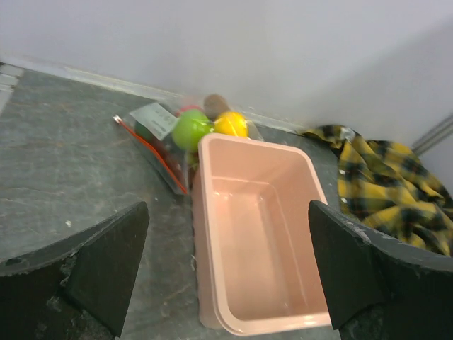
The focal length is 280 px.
(1) Is rightward gripper motion going to take it away from the light green fruit at pixel 192,129? Write 1 for yes and 0 for no.
Solution: 1
(2) Is the zip-top bag at pixel 164,142 left of the claw? Write 1 for yes and 0 for no.
Solution: 1
